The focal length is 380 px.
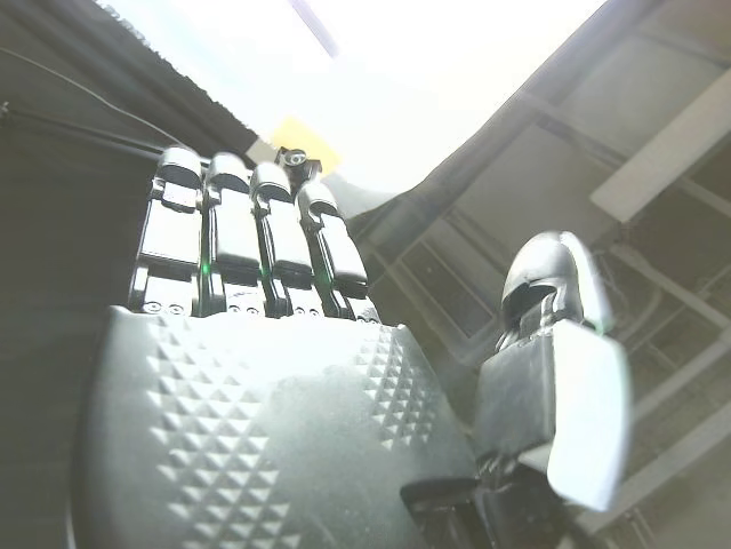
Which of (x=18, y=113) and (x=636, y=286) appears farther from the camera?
(x=636, y=286)

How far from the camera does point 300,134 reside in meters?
0.33

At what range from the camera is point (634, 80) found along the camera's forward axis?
2.10 meters

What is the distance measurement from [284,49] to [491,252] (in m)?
2.04

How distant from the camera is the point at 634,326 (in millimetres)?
1997

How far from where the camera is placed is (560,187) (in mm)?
2184

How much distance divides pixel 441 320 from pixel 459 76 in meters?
1.92

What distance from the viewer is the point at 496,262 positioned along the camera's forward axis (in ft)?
7.55

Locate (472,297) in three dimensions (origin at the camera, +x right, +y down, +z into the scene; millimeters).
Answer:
(580, -24, 2338)

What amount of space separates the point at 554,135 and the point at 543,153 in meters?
0.13

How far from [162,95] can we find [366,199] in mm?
373

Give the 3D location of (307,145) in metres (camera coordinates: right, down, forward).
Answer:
(-0.063, -0.140, 0.342)

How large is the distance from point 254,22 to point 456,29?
10.60 inches

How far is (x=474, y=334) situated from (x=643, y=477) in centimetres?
108.6

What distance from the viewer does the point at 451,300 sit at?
94.72 inches

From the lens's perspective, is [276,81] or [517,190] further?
[517,190]

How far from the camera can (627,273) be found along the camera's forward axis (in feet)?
6.58

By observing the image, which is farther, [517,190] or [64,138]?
[517,190]

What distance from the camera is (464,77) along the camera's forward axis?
0.57m

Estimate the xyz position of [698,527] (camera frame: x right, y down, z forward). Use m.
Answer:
(1.532, 1.078, 1.742)

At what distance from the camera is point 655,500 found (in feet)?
6.03
